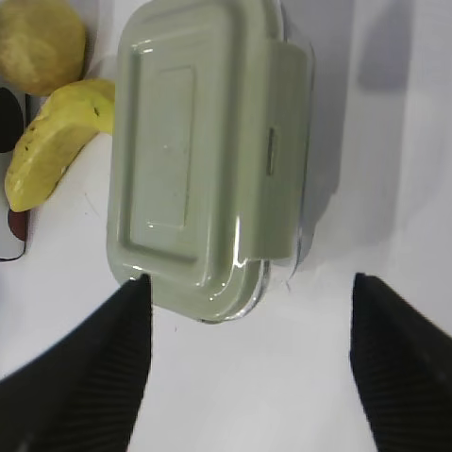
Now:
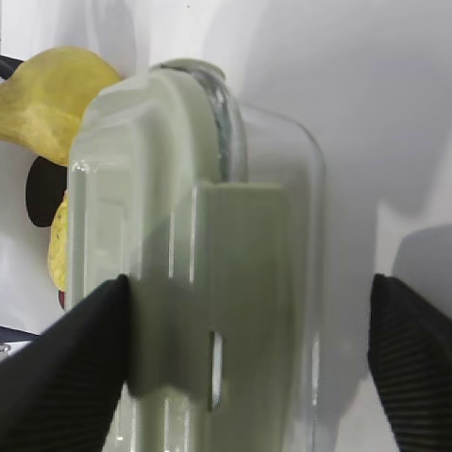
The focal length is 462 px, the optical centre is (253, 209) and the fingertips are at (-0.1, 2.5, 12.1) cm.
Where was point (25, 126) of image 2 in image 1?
[6, 52]
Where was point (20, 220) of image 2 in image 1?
out of view
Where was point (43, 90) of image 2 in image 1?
[26, 22]
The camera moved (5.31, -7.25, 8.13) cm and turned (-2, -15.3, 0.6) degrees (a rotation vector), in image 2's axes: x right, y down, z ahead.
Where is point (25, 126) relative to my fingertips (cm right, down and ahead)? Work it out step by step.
In image 1: (6, 52)
Lens distortion: small
Corrected for the turn = (6, 52) rotated by (2, 15.3, -0.6) degrees = (144, 52)
Disparity in x = 144 − 25 = 119 px
Pixels from centre = 144 − 253 = -109 px
Depth = (focal length × move right − pixels from centre × move ahead) / disparity = (462 × 5.31 − (-109) × 8.13) / 119 = (2453.22 − (-886.17)) / 119 = 3339.39 / 119 = 28.1 cm
Right of the camera ≈ -13.7 cm
Down from the camera ≈ -5.0 cm
From the fingertips = (right, down, depth) − fingertips = (-13.7, -5.0, 28.1) − (-0.1, 2.5, 12.1) = (-13.6, -7.5, 16.0) cm
Between the fingers? no
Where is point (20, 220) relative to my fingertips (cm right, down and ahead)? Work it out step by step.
In image 1: out of view, so can't triangulate
Depth by eye ≈ 33.1 cm
Right of the camera ≈ -16.5 cm
Down from the camera ≈ 0.8 cm
From the fingertips = (right, down, depth) − fingertips = (-16.5, 0.8, 33.1) − (-0.1, 2.5, 12.1) = (-16.4, -1.7, 21.0) cm
Between the fingers? no
